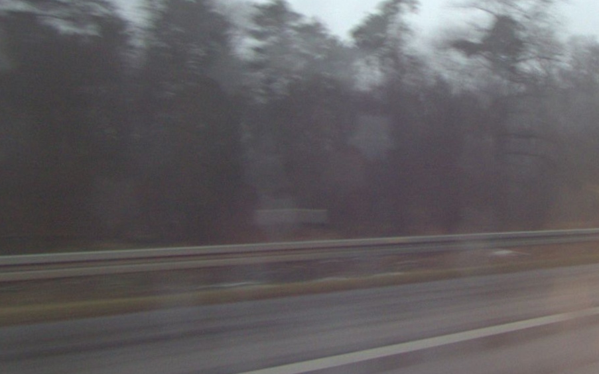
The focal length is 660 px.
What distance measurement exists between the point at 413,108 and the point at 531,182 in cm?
851

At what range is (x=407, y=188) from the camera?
40.5m

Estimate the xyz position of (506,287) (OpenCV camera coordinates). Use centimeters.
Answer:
(338, 158, 1036)

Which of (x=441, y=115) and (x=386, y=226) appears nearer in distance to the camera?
(x=441, y=115)

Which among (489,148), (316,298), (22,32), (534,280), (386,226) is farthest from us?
(386,226)

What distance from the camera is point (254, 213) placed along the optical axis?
88.2 feet

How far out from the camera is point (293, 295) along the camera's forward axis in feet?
33.4

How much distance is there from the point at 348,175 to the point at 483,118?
366 inches

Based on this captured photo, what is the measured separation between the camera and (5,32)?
18487mm

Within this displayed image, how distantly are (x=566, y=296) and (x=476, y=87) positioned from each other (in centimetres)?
3012

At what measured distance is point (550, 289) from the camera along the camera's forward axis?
33.8 ft

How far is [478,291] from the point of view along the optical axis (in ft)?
33.4

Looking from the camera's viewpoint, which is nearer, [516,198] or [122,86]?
[122,86]

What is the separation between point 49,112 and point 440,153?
24.8m

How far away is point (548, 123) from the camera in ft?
127

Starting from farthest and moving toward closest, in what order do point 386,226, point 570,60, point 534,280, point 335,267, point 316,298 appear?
point 386,226 → point 570,60 → point 335,267 → point 534,280 → point 316,298

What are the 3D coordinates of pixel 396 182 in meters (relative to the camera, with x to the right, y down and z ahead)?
(5.89, -0.26, 39.03)

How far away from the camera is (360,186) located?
4034 cm

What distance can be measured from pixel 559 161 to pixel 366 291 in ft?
114

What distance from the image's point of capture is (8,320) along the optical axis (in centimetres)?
839

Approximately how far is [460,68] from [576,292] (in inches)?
1208

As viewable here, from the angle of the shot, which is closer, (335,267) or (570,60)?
(335,267)

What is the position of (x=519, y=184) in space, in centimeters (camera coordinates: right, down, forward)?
(1367, -17, 3942)
